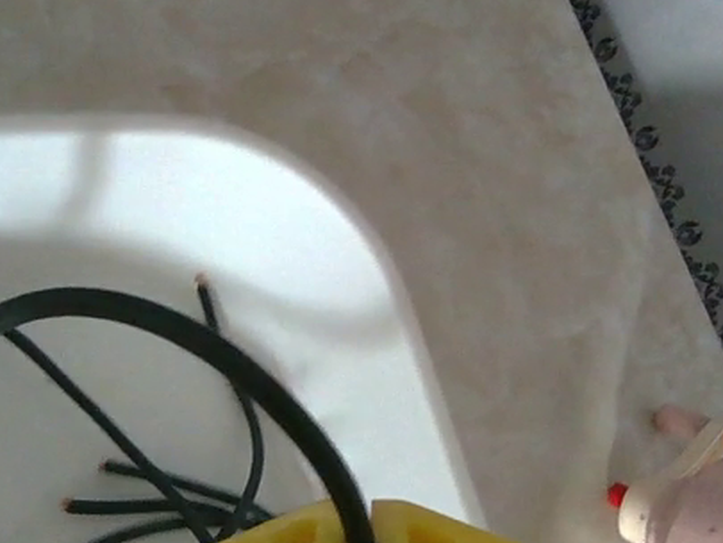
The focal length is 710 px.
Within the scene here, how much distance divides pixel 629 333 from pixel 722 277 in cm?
13.0

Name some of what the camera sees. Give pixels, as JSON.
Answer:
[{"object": "black cable", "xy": [99, 299]}]

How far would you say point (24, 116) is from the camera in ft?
0.65

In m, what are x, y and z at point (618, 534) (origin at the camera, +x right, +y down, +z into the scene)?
(0.092, 0.094, 0.250)

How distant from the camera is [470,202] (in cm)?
27.0

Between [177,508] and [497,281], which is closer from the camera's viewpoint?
[177,508]

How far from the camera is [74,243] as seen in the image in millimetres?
177

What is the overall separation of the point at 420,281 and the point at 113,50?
0.12 metres

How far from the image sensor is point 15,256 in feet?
0.57

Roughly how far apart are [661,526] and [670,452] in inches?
2.57

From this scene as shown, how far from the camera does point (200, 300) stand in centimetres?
19.6

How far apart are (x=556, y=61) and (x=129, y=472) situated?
0.852 ft

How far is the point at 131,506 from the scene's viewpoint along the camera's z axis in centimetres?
17.3

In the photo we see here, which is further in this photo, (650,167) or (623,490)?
(650,167)

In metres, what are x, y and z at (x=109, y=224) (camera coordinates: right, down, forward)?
(-0.065, -0.012, 0.181)

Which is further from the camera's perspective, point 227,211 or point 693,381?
point 693,381

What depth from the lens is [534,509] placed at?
0.24 meters

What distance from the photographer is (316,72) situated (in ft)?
0.84
